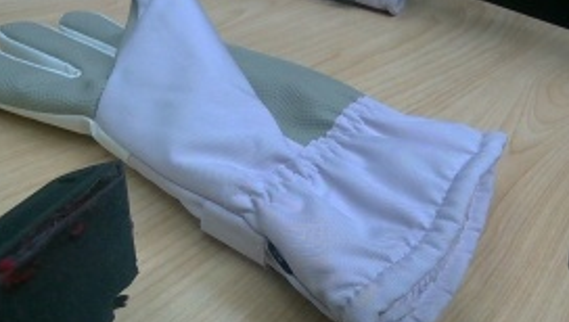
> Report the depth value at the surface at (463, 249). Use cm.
15.5 cm.
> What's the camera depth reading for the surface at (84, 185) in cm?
7.7 cm.
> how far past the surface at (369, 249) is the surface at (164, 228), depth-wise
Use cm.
4.4 cm.
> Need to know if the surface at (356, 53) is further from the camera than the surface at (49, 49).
Yes.
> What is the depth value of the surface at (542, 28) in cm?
38.7 cm.
